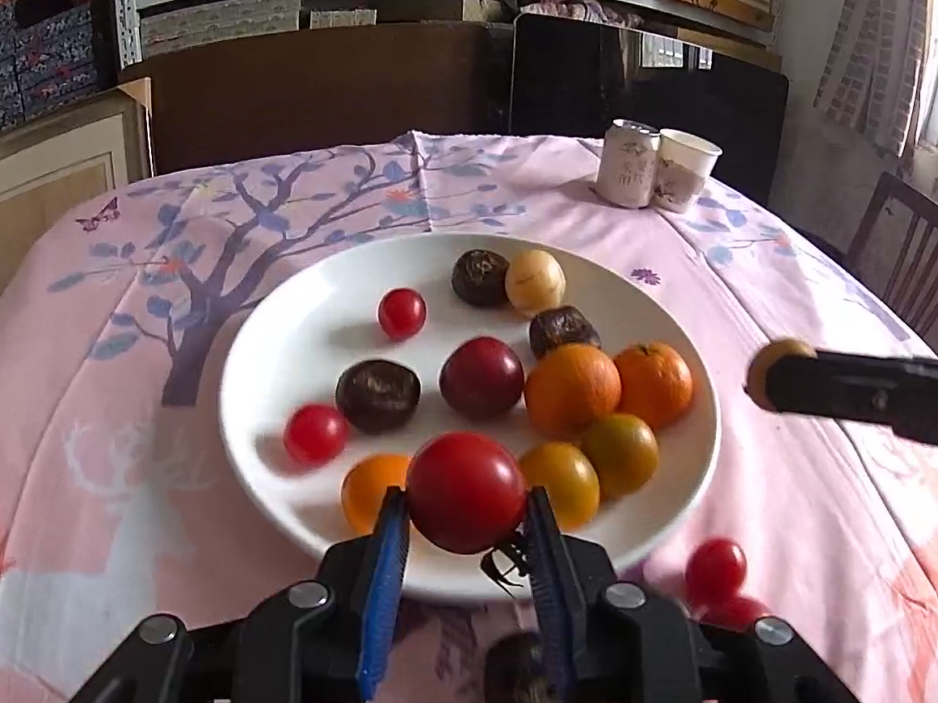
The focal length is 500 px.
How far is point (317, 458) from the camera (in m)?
0.215
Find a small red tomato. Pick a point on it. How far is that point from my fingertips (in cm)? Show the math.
Where the fingertips would meet: at (463, 510), depth ≈ 13.1 cm
Small red tomato: at (464, 484), depth ≈ 10.9 cm
Forward = object depth - fingertip depth = 10.9 - 13.1 = -2.2 cm
Right of the fingertips ≈ 0.0 cm
Down from the fingertips ≈ -1.2 cm
Total distance = √(forward² + right² + down²) = √((-2.2)² + 0.0² + (-1.2)²) = 2.5 cm
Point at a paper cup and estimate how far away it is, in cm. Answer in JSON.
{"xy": [683, 167], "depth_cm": 47.1}
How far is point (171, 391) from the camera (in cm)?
26.1
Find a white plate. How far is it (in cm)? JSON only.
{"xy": [316, 324], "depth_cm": 28.7}
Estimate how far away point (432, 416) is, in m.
0.257
